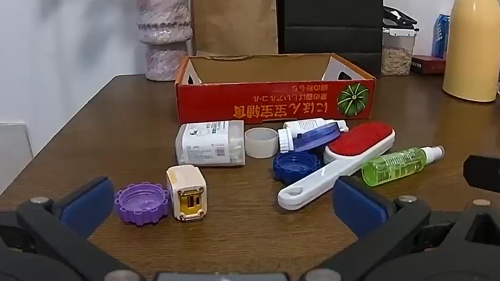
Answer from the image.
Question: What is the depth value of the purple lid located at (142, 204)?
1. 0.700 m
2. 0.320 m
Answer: 2

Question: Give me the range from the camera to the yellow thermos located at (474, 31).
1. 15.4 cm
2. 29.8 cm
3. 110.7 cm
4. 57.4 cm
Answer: 4

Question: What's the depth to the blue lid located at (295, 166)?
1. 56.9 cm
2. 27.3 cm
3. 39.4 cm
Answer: 3

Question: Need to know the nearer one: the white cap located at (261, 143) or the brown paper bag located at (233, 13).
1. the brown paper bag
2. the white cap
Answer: 2

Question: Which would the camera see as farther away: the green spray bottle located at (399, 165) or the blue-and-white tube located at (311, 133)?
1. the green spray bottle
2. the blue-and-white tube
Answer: 2

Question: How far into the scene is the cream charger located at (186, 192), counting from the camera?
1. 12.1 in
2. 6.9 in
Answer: 1

